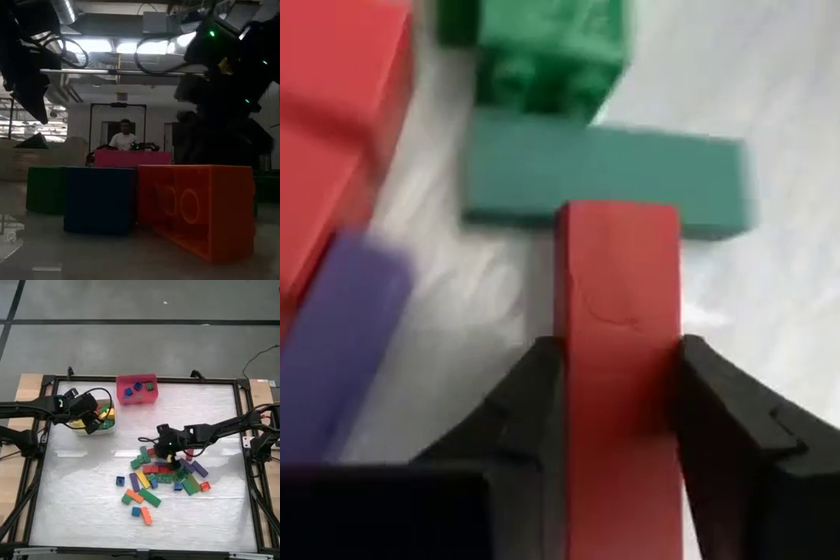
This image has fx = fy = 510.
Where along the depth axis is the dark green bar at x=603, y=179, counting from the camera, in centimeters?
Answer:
Around 12.4 cm
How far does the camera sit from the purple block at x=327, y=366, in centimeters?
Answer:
Around 9.1 cm
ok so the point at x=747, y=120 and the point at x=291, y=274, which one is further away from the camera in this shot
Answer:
The point at x=747, y=120
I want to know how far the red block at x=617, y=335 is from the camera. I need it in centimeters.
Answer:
Around 9.8 cm
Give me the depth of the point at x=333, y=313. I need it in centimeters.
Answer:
Around 9.3 cm
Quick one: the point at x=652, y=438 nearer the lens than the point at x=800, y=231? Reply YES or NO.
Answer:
YES
